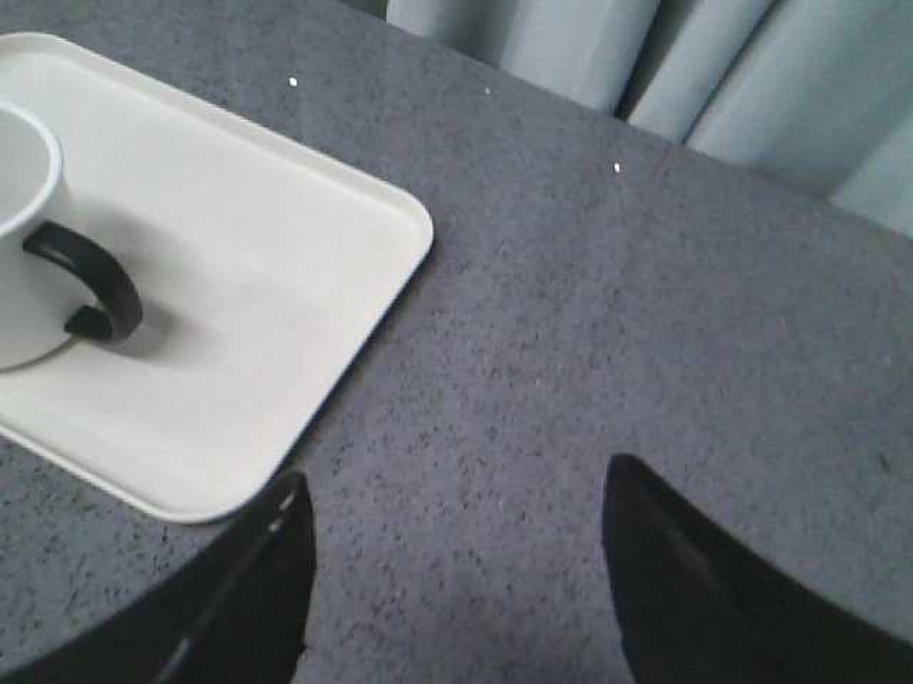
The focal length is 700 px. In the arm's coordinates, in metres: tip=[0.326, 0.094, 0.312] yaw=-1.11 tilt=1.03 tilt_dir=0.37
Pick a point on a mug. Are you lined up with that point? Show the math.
Mug: at (46, 309)
Going straight down, the gripper lands: below the picture
Error right in the picture ≈ -0.160 m
Error up in the picture ≈ 0.146 m
Picture right, in the arm's axes = (cos(yaw), sin(yaw)) = (cos(-1.11), sin(-1.11)) = (0.445, -0.896)
Picture up, in the arm's axes = (-sin(yaw), cos(yaw)) = (0.896, 0.445)
Move = error right * picture right + error up * picture up = -0.160 * (0.445, -0.896) + 0.146 * (0.896, 0.445) = (0.060, 0.208) m
New position = tip + move = (0.326, 0.094) + (0.060, 0.208) = (0.386, 0.302) m
Distance to move = sqrt(0.060^2 + 0.208^2) = 0.216 m
Lined up (within 0.02 m)? 0.216 >= 0.02, so no
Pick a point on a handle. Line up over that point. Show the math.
Handle: at (54, 242)
Going straight down, the gripper lands: below the picture
Error right in the picture ≈ -0.143 m
Error up in the picture ≈ 0.146 m
Picture right, in the arm's axes = (cos(yaw), sin(yaw)) = (cos(-1.11), sin(-1.11)) = (0.445, -0.896)
Picture up, in the arm's axes = (-sin(yaw), cos(yaw)) = (0.896, 0.445)
Move = error right * picture right + error up * picture up = -0.143 * (0.445, -0.896) + 0.146 * (0.896, 0.445) = (0.067, 0.193) m
New position = tip + move = (0.326, 0.094) + (0.067, 0.193) = (0.393, 0.287) m
Distance to move = sqrt(0.067^2 + 0.193^2) = 0.204 m
Lined up already (within 0.02 m)? 0.204 >= 0.02, so no
